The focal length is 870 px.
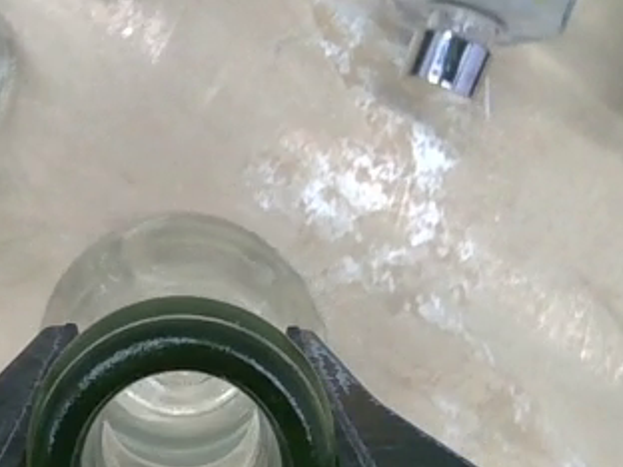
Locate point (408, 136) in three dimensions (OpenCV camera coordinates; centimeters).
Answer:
(4.4, -4.6, 42.6)

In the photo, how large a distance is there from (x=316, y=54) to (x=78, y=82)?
116 millimetres

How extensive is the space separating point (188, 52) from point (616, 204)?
21.6 cm

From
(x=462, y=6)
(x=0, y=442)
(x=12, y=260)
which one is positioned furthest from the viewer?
(x=12, y=260)

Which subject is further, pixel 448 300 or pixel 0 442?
pixel 448 300

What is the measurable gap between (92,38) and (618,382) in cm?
30.1

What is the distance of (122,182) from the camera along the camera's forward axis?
0.416 meters

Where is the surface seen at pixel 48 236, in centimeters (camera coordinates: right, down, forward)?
(-12.9, 0.1, 41.3)

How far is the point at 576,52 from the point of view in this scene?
432 millimetres

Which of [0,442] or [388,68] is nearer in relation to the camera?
[0,442]

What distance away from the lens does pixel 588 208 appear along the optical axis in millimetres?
433

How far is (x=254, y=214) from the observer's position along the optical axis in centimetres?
42.1

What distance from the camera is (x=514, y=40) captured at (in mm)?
375

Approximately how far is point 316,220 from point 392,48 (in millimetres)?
90

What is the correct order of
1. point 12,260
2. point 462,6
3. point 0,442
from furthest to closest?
point 12,260
point 462,6
point 0,442

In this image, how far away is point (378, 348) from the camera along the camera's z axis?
1.396 feet

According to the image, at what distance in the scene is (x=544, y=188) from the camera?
43.1cm

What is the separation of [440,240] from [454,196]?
2.2cm

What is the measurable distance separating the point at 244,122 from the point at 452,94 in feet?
0.327

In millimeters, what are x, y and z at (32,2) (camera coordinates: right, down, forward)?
(-137, -113, 411)

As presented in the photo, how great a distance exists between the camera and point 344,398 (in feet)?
0.379

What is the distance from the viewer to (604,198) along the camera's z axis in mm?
433

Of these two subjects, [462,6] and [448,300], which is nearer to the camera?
[462,6]
